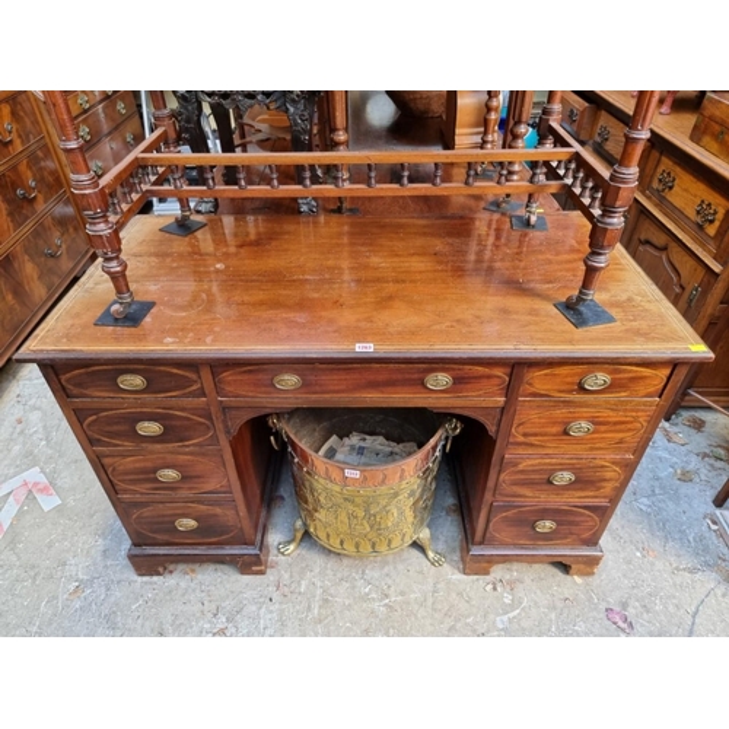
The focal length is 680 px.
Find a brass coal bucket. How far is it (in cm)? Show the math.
Pixel: (365, 487)
Endpoints: (292, 473), (435, 486)
Size in the image = sqrt((435 - 292)**2 + (486 - 473)**2) = 144 px
Real size ~ 30.6 cm
Depth = focal length * real size / size in the image = 680 * 30.6 / 144 = 144.5 cm
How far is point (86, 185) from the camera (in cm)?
110.2
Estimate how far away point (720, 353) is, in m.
1.796
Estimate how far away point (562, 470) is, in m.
1.353
